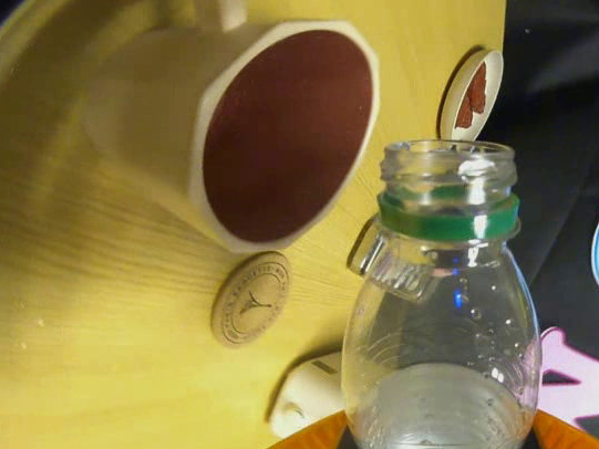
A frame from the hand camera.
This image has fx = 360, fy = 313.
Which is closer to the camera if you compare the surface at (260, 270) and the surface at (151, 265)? The surface at (151, 265)
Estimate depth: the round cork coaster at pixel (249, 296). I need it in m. 0.277 m
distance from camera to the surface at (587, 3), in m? 0.543 m
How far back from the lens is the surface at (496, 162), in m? 0.072 m
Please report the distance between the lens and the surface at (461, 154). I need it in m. 0.074 m
